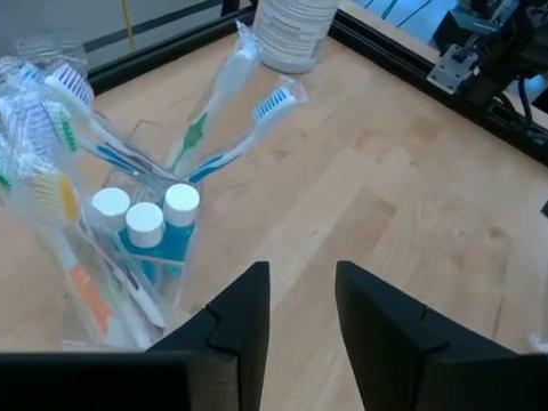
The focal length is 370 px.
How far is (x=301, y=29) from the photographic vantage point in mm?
486

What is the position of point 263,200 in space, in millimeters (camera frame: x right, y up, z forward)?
(-11, 5, 385)

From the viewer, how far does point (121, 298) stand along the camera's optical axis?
210 mm

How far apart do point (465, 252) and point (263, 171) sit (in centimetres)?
24.4

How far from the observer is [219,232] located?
1.137ft

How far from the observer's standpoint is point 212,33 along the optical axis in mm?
530

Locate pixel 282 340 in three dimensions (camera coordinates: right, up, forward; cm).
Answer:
(0.7, -11.0, 30.0)

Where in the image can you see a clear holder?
[128, 268]

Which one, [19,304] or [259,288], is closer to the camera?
[259,288]

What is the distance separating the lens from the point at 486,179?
0.51 meters

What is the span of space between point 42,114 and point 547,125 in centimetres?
76.5

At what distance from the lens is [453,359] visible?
0.183ft

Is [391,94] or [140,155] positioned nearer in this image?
[140,155]

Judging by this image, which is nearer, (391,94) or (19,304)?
(19,304)

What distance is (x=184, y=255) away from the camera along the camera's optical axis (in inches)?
10.23

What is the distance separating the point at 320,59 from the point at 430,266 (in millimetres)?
365

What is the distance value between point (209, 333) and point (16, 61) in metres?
0.18

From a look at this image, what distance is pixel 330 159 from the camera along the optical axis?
45.2 centimetres
